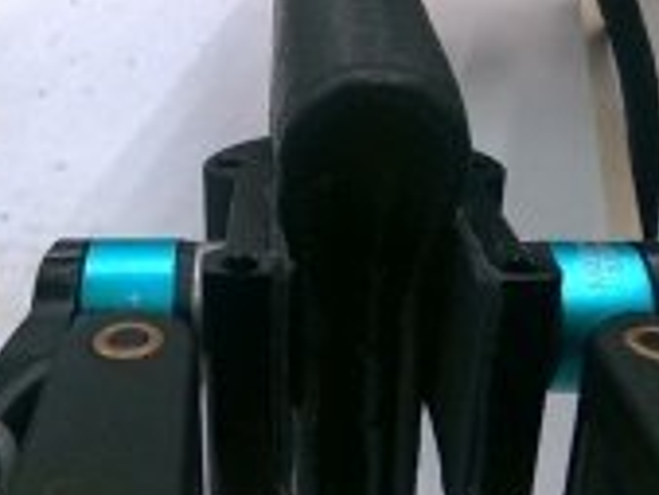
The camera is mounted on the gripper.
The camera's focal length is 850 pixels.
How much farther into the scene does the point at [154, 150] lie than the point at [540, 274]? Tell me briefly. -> It's 23.4 centimetres deeper.
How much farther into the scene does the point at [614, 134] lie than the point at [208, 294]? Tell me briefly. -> It's 25.5 centimetres deeper.
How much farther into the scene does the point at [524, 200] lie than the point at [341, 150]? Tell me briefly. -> It's 21.6 centimetres deeper.
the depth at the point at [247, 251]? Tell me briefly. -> That's 8.2 centimetres.
